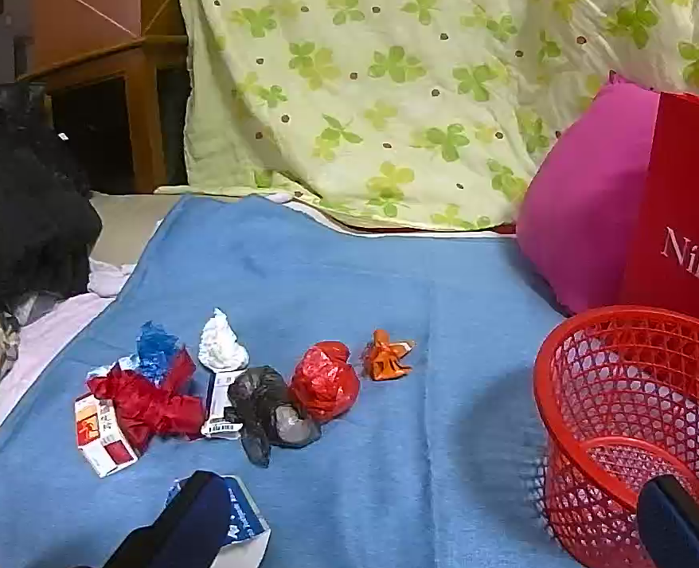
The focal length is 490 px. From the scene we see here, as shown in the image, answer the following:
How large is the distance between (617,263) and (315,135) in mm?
729

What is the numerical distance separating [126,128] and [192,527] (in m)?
1.215

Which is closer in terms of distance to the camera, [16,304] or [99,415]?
[99,415]

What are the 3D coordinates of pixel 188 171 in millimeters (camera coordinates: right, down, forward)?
(-448, -310, 1274)

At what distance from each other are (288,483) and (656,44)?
2.779 feet

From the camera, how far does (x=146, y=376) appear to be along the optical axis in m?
0.463

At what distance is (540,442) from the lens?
1.384 feet

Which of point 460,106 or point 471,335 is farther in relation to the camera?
point 460,106

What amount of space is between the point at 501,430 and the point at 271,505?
22.8 cm

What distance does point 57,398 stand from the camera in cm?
52.7

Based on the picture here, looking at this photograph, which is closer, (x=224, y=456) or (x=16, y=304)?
(x=224, y=456)

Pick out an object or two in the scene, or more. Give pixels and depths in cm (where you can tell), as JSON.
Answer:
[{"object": "crumpled red wrapper", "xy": [148, 399], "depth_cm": 42.7}, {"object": "red mesh basket", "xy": [673, 447]}, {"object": "green-flowered quilt", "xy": [462, 9], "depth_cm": 100.6}, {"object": "red-and-white carton", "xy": [102, 436], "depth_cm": 40.3}, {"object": "blue towel", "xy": [447, 534], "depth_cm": 34.0}, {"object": "grey-black bag", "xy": [271, 407], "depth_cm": 44.0}]

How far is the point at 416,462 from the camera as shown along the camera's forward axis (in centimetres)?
41.3

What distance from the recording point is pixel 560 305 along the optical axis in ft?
2.157

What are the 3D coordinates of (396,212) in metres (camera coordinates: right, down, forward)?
(0.097, -0.151, 1.023)

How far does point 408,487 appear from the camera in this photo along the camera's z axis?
1.277ft

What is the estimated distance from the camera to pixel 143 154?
1.115 meters

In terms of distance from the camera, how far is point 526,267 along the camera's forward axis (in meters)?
0.797
